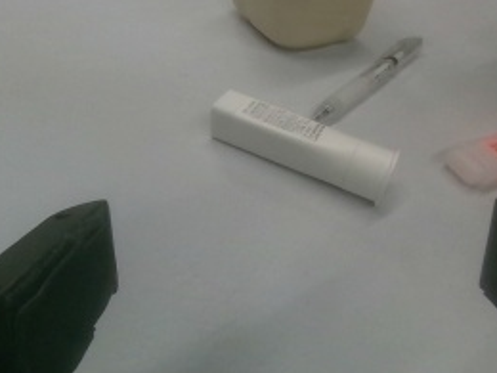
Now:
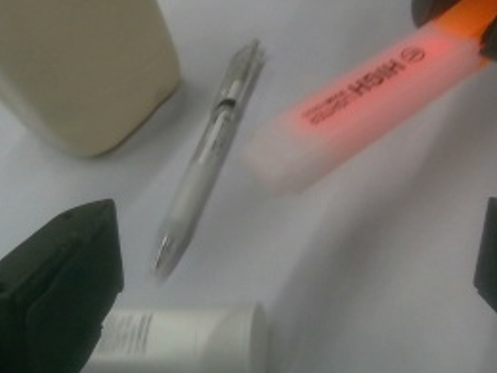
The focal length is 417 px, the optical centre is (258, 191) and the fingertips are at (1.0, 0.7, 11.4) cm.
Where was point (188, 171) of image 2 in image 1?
[354, 80]
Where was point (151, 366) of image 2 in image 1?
[316, 151]
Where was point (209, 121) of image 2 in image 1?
[373, 64]
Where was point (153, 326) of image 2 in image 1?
[327, 130]
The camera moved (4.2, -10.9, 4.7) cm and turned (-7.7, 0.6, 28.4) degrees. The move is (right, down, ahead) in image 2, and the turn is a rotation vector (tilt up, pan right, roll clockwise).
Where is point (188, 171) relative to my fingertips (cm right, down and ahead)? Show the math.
Match in image 1: (354, 80)
Lens distortion: small
With the camera's turn undone = (354, 80) rotated by (7.7, -0.6, -28.4) degrees = (273, -14)
Shift in y = -14 - 171 = -185 px
Pixels from centre = -14 - 191 = -205 px
Depth = (focal length * move down - pixels from centre * move ahead) / shift = (417 * (-10.9) - (-205) * 4.7) / (-185) = (-4545.3 - (-963.5)) / (-185) = -3581.8 / (-185) = 19.4 cm
Right of the camera = (x - centre x) * depth / focal length = (188 - 258) * 19.4 / 417 = -3.3 cm
Down from the camera = (y - centre y) * depth / focal length = (171 - 191) * 19.4 / 417 = -0.9 cm
From the fingertips = (right, down, depth) - fingertips = (-3.3, -0.9, 19.4) - (1.0, 0.7, 11.4) = (-4.3, -1.6, 8.0) cm
Would the fingertips close on that exact spot? no
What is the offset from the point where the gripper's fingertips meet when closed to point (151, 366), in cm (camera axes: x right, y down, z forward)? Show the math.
Match in image 1: (316, 151)
Lens distortion: small
With the camera's turn undone = (316, 151) rotated by (7.7, -0.6, -28.4) degrees = (273, 73)
Shift in y = 73 - 366 = -293 px
Pixels from centre = 73 - 191 = -118 px
Depth = (focal length * move down - pixels from centre * move ahead) / shift = (417 * (-10.9) - (-118) * 4.7) / (-293) = (-4545.3 - (-554.6)) / (-293) = -3990.7 / (-293) = 13.6 cm
Right of the camera = (x - centre x) * depth / focal length = (151 - 258) * 13.6 / 417 = -3.5 cm
Down from the camera = (y - centre y) * depth / focal length = (366 - 191) * 13.6 / 417 = 5.7 cm
From the fingertips = (right, down, depth) - fingertips = (-3.5, 5.7, 13.6) - (1.0, 0.7, 11.4) = (-4.5, 5.0, 2.2) cm
Would the fingertips close on that exact spot? no
